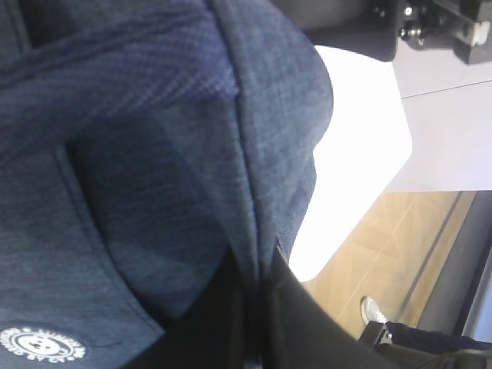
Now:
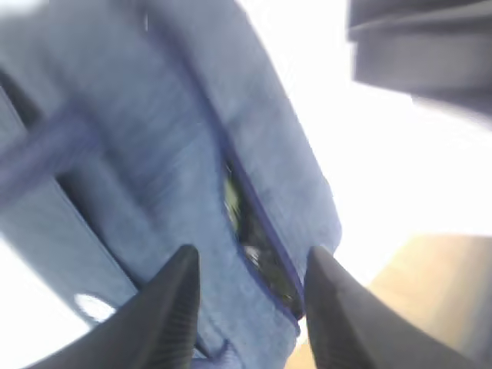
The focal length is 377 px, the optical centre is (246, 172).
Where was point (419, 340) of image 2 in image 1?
on the gripper
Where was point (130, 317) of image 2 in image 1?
on the gripper
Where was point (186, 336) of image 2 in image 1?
on the gripper
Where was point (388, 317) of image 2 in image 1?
on the gripper
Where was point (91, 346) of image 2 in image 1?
on the gripper
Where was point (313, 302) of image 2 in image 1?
on the gripper
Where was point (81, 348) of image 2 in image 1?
on the gripper
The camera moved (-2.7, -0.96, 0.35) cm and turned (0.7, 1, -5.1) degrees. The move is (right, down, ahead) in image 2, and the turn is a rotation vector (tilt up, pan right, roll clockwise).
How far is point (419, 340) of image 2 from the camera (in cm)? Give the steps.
Same point in image 1: it moves with the camera, so can't triangulate
Depth ~ 7.0 cm
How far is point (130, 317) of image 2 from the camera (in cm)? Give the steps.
Same point in image 1: it moves with the camera, so can't triangulate
Depth ~ 7.8 cm
